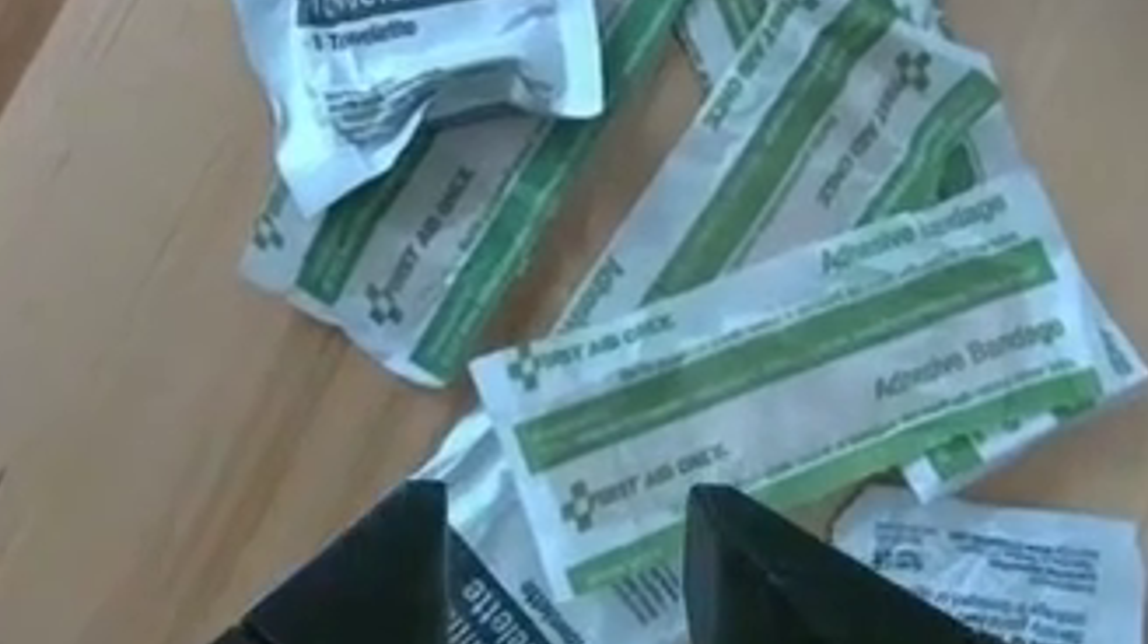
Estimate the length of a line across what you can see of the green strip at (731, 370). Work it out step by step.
Actual size ≈ 8.1 cm
Endpoints: (520, 450), (1044, 254)
Size in pixels = √((1044 - 520)² + (450 - 254)²) = 559 px
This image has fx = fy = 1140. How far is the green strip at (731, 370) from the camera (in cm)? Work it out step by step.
Distance from the camera = focal length · actual size / size in pixels = 1140 · 8.1 / 559 = 16.5 cm
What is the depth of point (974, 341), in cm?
16.3
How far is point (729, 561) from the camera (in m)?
0.087
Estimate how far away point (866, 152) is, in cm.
16.4
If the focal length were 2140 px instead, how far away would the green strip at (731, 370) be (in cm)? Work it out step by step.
Distance from the camera = focal length · actual size / size in pixels = 2140 · 8.1 / 559 = 31.0 cm
